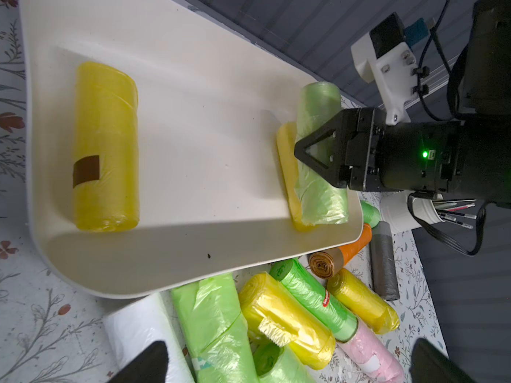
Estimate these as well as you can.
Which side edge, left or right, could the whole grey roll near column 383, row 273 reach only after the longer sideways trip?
left
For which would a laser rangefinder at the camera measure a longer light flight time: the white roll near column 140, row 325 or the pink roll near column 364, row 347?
the pink roll
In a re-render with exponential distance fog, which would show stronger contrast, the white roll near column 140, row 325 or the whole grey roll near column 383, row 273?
the white roll
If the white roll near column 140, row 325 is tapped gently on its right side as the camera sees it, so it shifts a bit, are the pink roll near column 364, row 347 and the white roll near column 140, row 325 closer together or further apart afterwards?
further apart
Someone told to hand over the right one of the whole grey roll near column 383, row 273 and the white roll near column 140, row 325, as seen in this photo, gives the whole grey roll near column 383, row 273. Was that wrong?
no
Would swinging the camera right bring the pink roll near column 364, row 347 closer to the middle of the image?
yes
